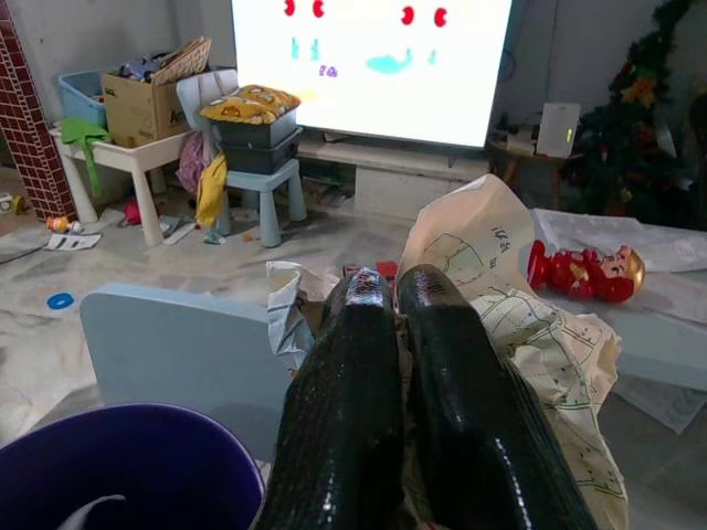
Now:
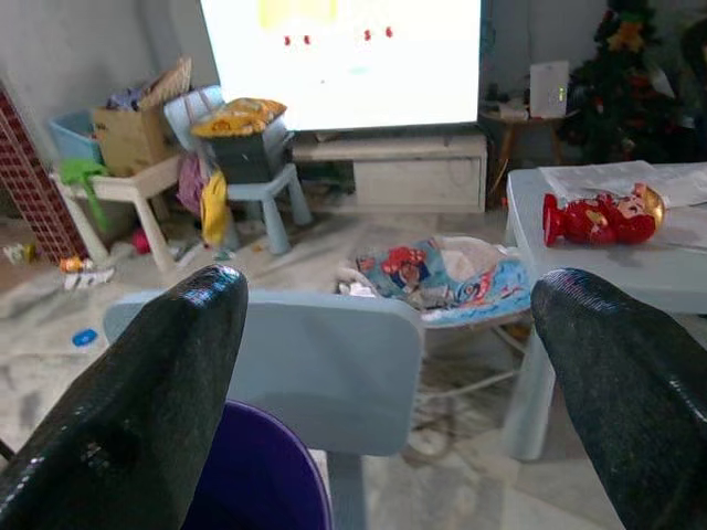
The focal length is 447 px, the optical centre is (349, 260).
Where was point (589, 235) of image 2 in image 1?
[569, 289]
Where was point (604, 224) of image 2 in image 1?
[586, 280]
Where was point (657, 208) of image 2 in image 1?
[638, 273]
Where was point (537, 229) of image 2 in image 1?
[523, 271]
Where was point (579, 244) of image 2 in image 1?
[560, 295]
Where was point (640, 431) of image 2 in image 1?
on the gripper
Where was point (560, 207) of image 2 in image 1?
[547, 255]
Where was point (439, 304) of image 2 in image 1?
hidden
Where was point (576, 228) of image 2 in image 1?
[558, 278]
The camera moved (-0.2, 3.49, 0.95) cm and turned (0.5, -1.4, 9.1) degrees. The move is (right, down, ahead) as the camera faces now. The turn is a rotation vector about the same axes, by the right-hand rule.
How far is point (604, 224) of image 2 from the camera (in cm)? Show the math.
In image 1: (586, 280)
Lens distortion: small
Without the rotation = (586, 280) rotated by (-0.5, 1.4, -9.1) degrees = (601, 245)
Parallax in y = 245 - 224 = 21 px
Pixels from centre = 245 - 260 = -15 px
Depth = (focal length × move down - pixels from centre × move ahead) / parallax = (447 × 3.49 - (-15) × 0.95) / 21 = (1560.03 - (-14.25)) / 21 = 1574.28 / 21 = 75.0 cm
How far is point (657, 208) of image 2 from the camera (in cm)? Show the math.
In image 1: (638, 273)
Lens distortion: small
Without the rotation = (638, 273) rotated by (-0.5, 1.4, -9.1) degrees = (652, 230)
Parallax in y = 230 - 208 = 22 px
Pixels from centre = 230 - 260 = -30 px
Depth = (focal length × move down - pixels from centre × move ahead) / parallax = (447 × 3.49 - (-30) × 0.95) / 22 = (1560.03 - (-28.5)) / 22 = 1588.53 / 22 = 72.2 cm
